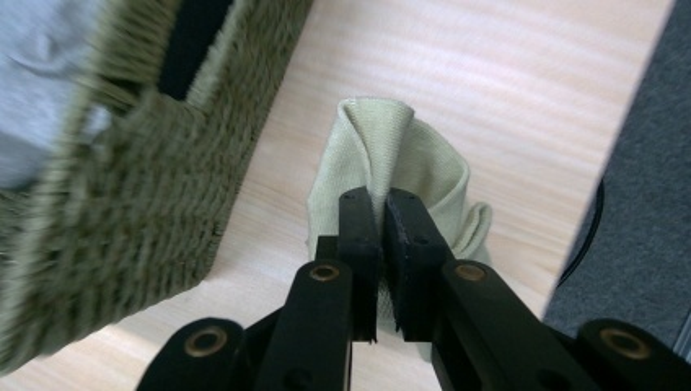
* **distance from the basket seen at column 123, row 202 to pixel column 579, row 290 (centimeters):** 91.4
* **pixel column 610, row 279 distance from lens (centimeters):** 76.9
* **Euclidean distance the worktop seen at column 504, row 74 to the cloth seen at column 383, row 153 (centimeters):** 11.8
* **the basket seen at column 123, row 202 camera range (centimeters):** 11.6
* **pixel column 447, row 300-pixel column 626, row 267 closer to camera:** pixel column 447, row 300
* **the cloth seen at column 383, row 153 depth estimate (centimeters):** 11.2
